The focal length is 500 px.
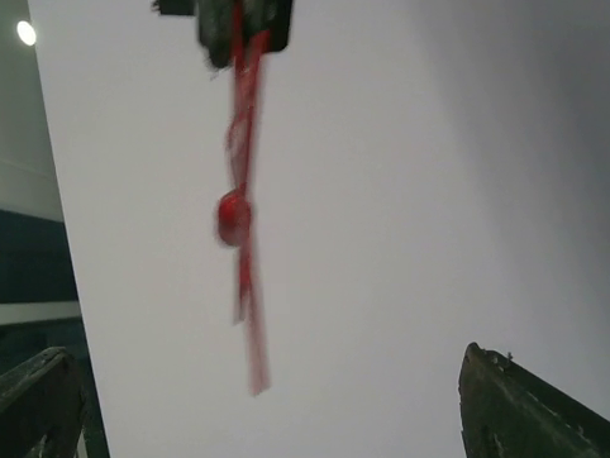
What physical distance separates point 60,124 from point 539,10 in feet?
1.919

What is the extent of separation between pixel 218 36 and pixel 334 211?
427 millimetres

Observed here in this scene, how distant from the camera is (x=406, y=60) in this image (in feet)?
1.770

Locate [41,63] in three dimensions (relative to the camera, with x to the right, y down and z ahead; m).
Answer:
(-0.365, -0.229, 0.653)

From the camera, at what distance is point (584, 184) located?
0.484 meters

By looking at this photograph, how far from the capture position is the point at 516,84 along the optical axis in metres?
0.511

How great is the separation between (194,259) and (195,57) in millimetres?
247

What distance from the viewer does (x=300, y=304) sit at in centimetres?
53.3

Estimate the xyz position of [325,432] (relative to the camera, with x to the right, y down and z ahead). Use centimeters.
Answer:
(2.0, 20.3, 50.9)

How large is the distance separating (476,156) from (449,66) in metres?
0.102

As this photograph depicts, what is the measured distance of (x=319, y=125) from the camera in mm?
553

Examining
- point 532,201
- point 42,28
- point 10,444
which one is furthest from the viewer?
point 42,28

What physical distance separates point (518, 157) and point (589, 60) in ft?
0.386

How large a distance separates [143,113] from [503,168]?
1.371 feet

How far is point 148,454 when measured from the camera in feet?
1.798

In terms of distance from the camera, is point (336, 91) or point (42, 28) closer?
point (336, 91)

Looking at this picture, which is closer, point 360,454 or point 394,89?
point 360,454

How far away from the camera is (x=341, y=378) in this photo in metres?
0.513

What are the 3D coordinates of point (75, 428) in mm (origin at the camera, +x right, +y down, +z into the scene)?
(-44, 38, 94)

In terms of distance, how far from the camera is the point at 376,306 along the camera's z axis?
515 mm

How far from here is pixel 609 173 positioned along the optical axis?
1.576 ft

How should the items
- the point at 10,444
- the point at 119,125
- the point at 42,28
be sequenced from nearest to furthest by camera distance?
the point at 10,444 < the point at 119,125 < the point at 42,28

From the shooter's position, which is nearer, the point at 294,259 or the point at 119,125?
the point at 294,259
